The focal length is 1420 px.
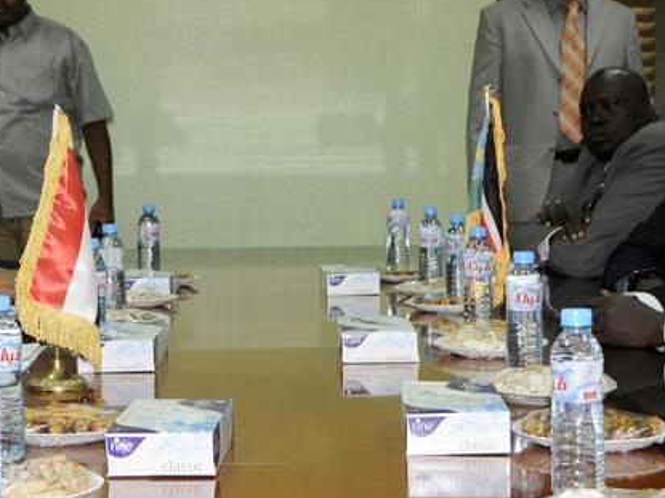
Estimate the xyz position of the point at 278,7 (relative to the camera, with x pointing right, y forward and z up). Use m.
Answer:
(-0.27, 7.12, 1.22)

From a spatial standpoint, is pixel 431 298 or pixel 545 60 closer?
pixel 431 298

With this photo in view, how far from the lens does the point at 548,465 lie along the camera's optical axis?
1883 mm

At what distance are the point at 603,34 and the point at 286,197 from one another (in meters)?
2.13

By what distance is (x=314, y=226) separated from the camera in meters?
7.26

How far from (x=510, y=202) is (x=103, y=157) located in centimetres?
198

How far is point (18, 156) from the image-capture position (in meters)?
6.36

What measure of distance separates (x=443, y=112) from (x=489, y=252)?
13.2 feet

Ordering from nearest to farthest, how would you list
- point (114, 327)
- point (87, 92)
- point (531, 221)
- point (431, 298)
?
point (114, 327) < point (431, 298) < point (531, 221) < point (87, 92)

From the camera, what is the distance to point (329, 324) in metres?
3.28

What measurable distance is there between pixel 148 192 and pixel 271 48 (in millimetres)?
960

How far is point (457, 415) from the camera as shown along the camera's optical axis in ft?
6.37

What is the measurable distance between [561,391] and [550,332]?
4.47 ft

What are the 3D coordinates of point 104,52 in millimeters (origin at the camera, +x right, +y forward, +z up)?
(-1141, 7070, 988)

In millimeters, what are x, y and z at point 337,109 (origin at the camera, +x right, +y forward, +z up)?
(24, 7209, 707)

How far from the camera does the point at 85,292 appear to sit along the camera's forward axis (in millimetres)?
2409

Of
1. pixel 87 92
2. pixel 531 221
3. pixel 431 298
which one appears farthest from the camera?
pixel 87 92

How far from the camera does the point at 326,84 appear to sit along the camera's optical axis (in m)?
7.19

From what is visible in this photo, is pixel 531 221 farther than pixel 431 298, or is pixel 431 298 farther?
pixel 531 221

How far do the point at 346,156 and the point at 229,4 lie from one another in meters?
0.97

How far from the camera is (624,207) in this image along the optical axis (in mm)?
4597

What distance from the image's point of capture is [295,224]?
7.25m

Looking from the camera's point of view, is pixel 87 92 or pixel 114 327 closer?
pixel 114 327
